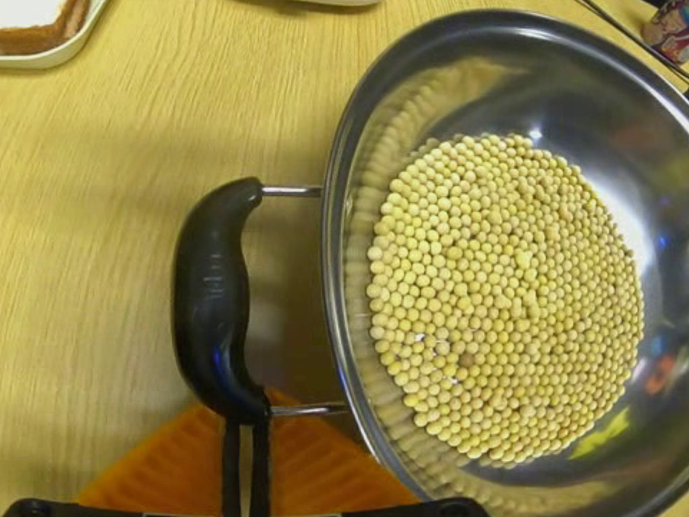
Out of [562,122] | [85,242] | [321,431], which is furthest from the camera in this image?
[562,122]

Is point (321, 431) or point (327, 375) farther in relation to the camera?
point (327, 375)

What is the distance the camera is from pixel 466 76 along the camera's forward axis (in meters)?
0.207

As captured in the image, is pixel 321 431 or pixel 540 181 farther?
pixel 540 181

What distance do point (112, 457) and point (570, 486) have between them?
0.702 feet

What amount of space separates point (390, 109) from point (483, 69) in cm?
7.2

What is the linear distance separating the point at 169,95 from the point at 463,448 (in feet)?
0.800

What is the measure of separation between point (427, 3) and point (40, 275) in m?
0.323

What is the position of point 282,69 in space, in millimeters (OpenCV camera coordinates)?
(-32, -119, 234)

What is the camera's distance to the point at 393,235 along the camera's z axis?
212 millimetres

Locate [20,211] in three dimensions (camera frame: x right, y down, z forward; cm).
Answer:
(-14.7, -2.1, 17.0)

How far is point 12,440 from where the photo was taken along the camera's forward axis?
14.0 cm

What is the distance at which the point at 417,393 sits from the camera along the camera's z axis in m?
0.193

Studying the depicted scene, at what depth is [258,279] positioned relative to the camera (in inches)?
7.63

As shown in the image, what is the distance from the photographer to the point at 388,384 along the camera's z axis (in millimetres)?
189

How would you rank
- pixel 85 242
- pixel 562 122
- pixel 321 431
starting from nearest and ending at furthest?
pixel 321 431, pixel 85 242, pixel 562 122

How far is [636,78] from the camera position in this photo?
0.211 m

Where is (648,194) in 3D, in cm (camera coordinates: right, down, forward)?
(19.7, -3.8, 24.5)

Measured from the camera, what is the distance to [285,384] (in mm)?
183

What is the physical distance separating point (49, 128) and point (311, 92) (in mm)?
142

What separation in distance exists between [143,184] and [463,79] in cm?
16.6

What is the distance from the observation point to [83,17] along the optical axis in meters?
0.198

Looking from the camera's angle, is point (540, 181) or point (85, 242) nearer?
point (85, 242)
